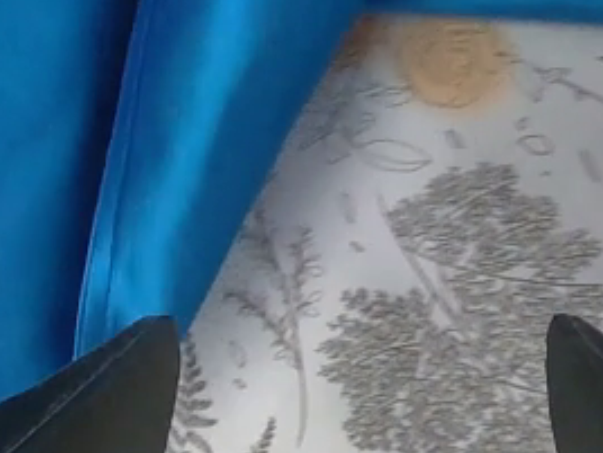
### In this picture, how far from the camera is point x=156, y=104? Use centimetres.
19.5 cm

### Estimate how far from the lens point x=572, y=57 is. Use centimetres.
21.8 cm

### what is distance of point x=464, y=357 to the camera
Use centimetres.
23.7 cm

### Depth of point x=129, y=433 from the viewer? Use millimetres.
122 mm

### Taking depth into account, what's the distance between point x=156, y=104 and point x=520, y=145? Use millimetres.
94 mm

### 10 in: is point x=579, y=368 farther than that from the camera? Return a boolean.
false

